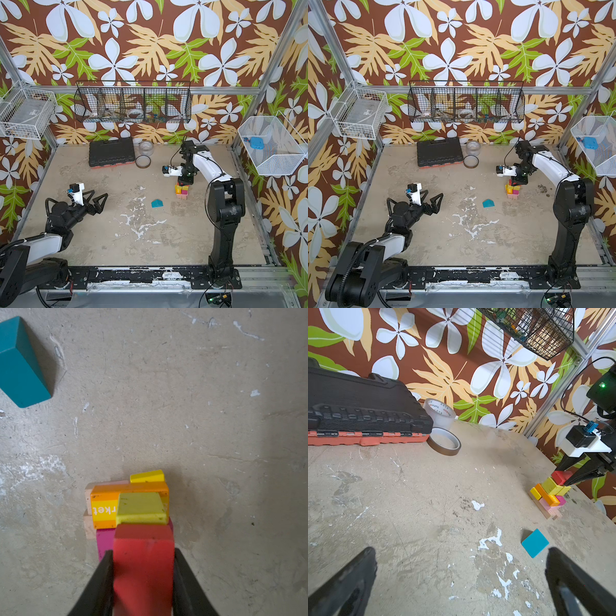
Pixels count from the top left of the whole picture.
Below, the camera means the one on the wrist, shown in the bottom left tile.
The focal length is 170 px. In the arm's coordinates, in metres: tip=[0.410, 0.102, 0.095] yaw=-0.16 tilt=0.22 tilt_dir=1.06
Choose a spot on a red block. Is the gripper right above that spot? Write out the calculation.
Red block: at (143, 561)
Going straight down, the gripper lands at: (138, 560)
Offset right in the image ≈ 0.001 m
Offset up in the image ≈ 0.012 m
Image right, in the arm's axes = (cos(yaw), sin(yaw)) = (cos(-0.16), sin(-0.16)) = (0.987, -0.159)
Image up, in the arm's axes = (-sin(yaw), cos(yaw)) = (0.159, 0.987)
Move = offset right × image right + offset up × image up = 0.001 × (0.987, -0.159) + 0.012 × (0.159, 0.987) = (0.003, 0.012) m
New position = tip + move = (0.410, 0.102) + (0.003, 0.012) = (0.413, 0.114) m
Length of the move = √(0.003² + 0.012²) = 0.012 m
Lined up (within 0.02 m)? 0.012 < 0.02, so yes
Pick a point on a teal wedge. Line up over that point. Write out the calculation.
Teal wedge: at (12, 364)
Going straight down, the gripper lands at: (138, 560)
Offset right in the image ≈ -0.084 m
Offset up in the image ≈ 0.104 m
Image right, in the arm's axes = (cos(yaw), sin(yaw)) = (cos(-0.16), sin(-0.16)) = (0.987, -0.159)
Image up, in the arm's axes = (-sin(yaw), cos(yaw)) = (0.159, 0.987)
Move = offset right × image right + offset up × image up = -0.084 × (0.987, -0.159) + 0.104 × (0.159, 0.987) = (-0.066, 0.116) m
New position = tip + move = (0.410, 0.102) + (-0.066, 0.116) = (0.344, 0.218) m
Length of the move = √((-0.066)² + 0.116²) = 0.133 m
Lined up already (within 0.02 m)? 0.133 ≥ 0.02, so no
